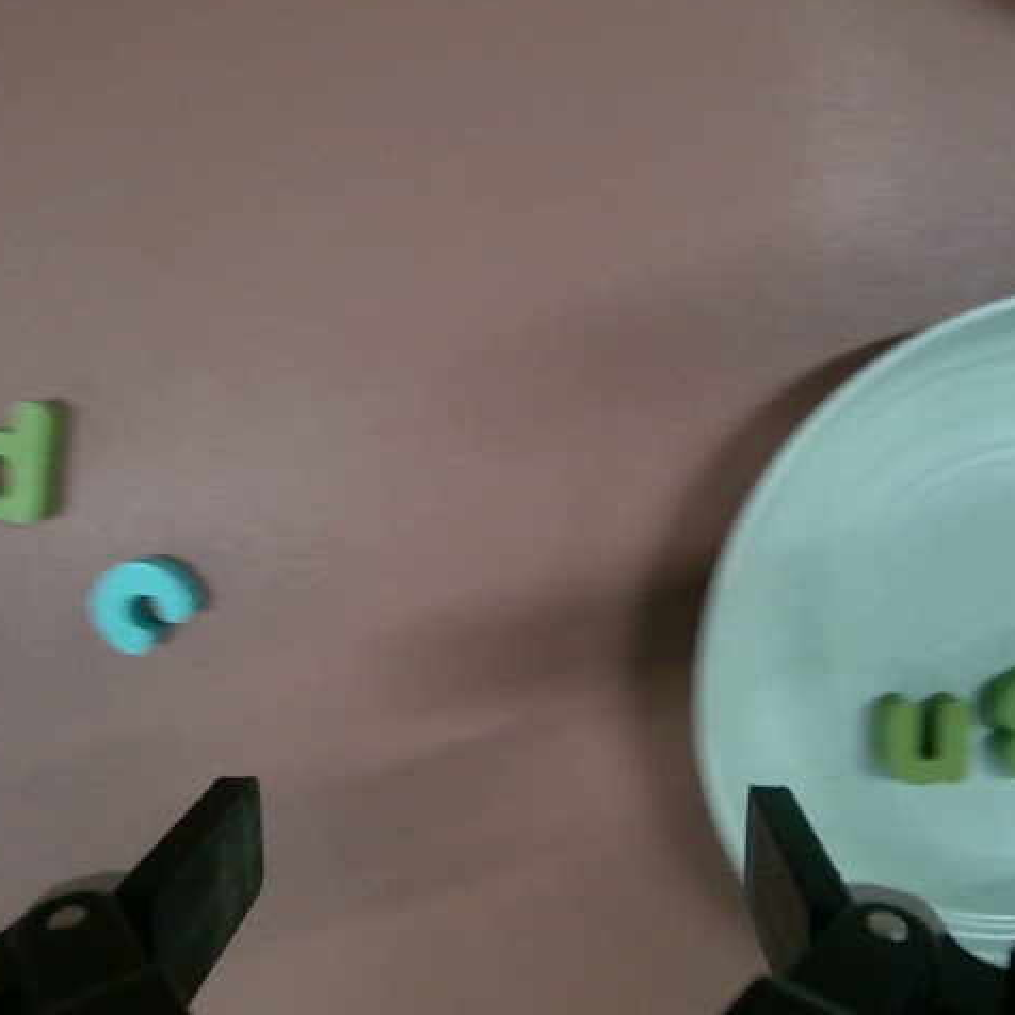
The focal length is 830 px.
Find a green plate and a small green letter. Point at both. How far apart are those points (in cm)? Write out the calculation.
Green plate: pixel (1007, 493), depth ≈ 22.3 cm
Small green letter: pixel (922, 736), depth ≈ 22.9 cm
Difference in the image plane ≈ 7.1 cm
Depth difference = 22.9 - 22.3 = 0.6 cm
Total distance = sqrt(difference in the image plane^2 + depth difference^2) = sqrt(7.1^2 + 0.6^2) = 7.1 cm
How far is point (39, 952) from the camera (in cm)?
9.7
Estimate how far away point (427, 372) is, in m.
0.220
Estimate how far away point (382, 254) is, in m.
0.216
